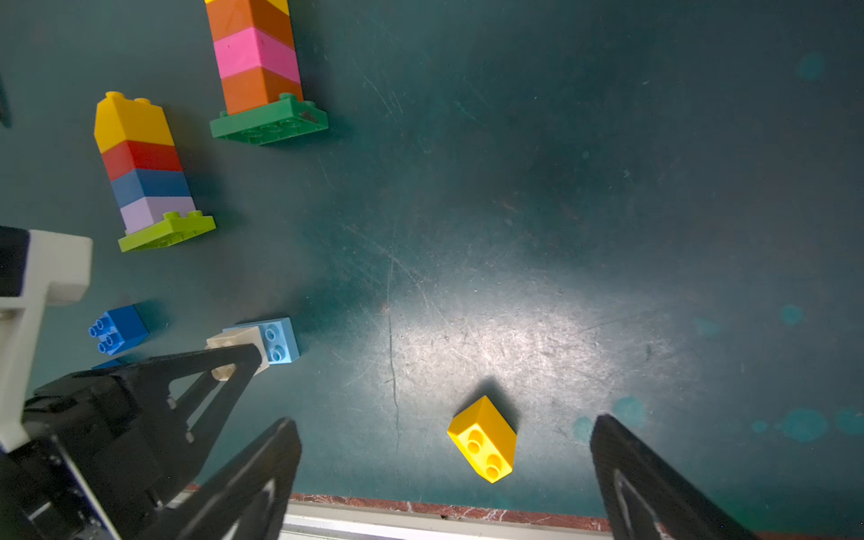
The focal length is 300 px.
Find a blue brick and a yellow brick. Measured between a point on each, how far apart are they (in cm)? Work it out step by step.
Blue brick: at (118, 329), depth ≈ 28.0 cm
Yellow brick: at (481, 434), depth ≈ 17.4 cm
Gap across the image ≈ 32.3 cm
Depth gap = 28.0 - 17.4 = 10.6 cm
Straight-line distance = sqrt(gap across the image^2 + depth gap^2) = sqrt(32.3^2 + 10.6^2) = 34.0 cm
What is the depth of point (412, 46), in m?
0.18
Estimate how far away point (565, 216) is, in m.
0.17
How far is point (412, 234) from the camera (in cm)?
19.6
